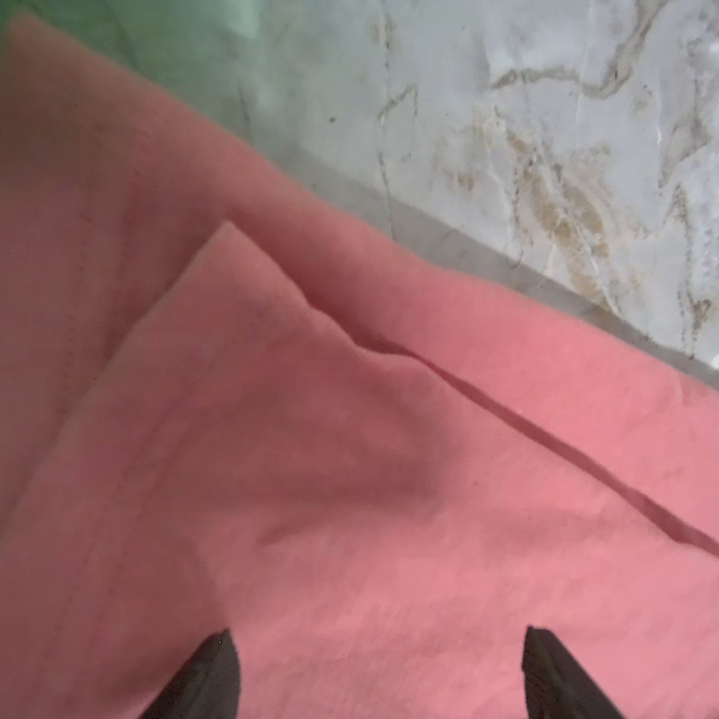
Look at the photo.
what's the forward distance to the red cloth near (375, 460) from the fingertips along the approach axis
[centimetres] It's 3.5 centimetres.
